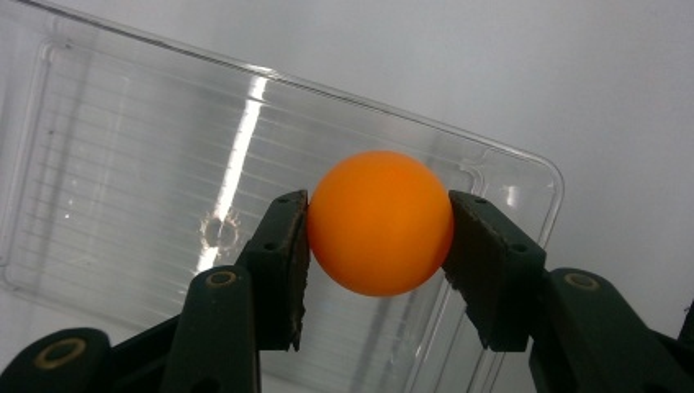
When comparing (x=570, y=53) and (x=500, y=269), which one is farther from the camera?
(x=570, y=53)

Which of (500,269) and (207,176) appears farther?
(207,176)

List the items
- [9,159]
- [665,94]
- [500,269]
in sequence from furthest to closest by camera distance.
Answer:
[9,159], [665,94], [500,269]

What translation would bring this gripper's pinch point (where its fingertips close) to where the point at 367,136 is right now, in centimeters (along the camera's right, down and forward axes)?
(0.1, -4.0, 8.0)

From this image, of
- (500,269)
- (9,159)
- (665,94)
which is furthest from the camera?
(9,159)

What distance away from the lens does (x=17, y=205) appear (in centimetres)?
21.3

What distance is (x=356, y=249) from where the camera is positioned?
0.08 meters

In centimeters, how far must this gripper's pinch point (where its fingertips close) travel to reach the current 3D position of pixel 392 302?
10.3

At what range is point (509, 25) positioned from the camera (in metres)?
0.18

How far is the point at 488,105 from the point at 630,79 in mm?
73

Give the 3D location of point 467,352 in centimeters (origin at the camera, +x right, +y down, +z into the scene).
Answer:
(6.9, 9.0, 20.4)

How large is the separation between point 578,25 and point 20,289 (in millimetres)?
355

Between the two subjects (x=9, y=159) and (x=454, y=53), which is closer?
(x=454, y=53)

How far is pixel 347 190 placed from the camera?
0.08 metres

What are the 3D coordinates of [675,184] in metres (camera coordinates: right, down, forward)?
(0.173, -0.007, 0.186)

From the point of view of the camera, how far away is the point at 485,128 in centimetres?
19.1

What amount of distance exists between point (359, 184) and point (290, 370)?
172 millimetres

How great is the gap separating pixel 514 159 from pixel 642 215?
7.4 centimetres

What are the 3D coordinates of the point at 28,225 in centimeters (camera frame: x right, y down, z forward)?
(-19.3, 1.7, 21.3)

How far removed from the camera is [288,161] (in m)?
0.20

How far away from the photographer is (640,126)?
185 mm

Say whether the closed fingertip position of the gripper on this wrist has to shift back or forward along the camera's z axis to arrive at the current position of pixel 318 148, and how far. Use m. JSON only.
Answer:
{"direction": "forward", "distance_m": 0.081}

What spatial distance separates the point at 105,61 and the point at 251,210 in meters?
0.12

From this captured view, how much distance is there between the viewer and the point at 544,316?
0.203 feet

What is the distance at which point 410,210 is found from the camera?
0.252ft

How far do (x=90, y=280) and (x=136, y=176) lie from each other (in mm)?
72

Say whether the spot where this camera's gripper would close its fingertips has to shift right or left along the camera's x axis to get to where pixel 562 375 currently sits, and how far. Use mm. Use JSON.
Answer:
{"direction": "right", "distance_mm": 26}
